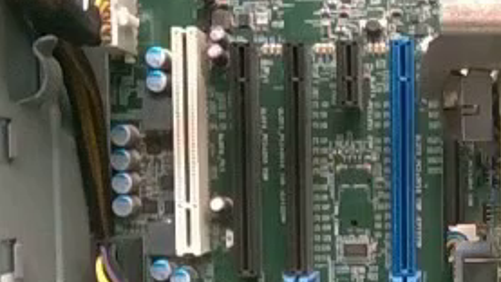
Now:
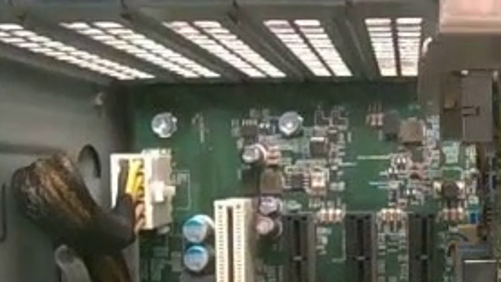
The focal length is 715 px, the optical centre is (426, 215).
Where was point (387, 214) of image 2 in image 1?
[320, 47]
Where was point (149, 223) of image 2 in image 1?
[114, 40]
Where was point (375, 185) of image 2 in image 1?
[310, 23]
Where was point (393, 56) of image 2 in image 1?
out of view
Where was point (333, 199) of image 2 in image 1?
[275, 35]
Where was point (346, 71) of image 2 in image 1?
out of view
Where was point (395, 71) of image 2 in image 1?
out of view
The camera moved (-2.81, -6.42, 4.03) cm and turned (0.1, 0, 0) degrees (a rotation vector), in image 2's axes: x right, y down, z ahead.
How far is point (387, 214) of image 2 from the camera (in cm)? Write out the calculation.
Match in image 1: (320, 47)
Lens distortion: small
With the camera's turn undone = (320, 47) rotated by (-0.1, 0, 0) degrees = (320, 48)
Shift in y = 48 − 214 = -166 px
Pixels from centre = 48 − 215 = -167 px
Depth = (focal length × move down − pixels from centre × move ahead) / shift = (715 × (-6.42) − (-167) × 4.03) / (-166) = (-4590.3 − (-673.01)) / (-166) = -3917.29 / (-166) = 23.6 cm
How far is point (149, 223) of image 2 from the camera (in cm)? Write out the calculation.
Match in image 1: (114, 40)
Lens distortion: small
With the camera's turn undone = (114, 40) rotated by (-0.1, 0, 0) degrees = (114, 41)
Shift in y = 41 − 223 = -182 px
Pixels from centre = 41 − 215 = -174 px
Depth = (focal length × move down − pixels from centre × move ahead) / shift = (715 × (-6.42) − (-174) × 4.03) / (-182) = (-4590.3 − (-701.22)) / (-182) = -3889.08 / (-182) = 21.4 cm
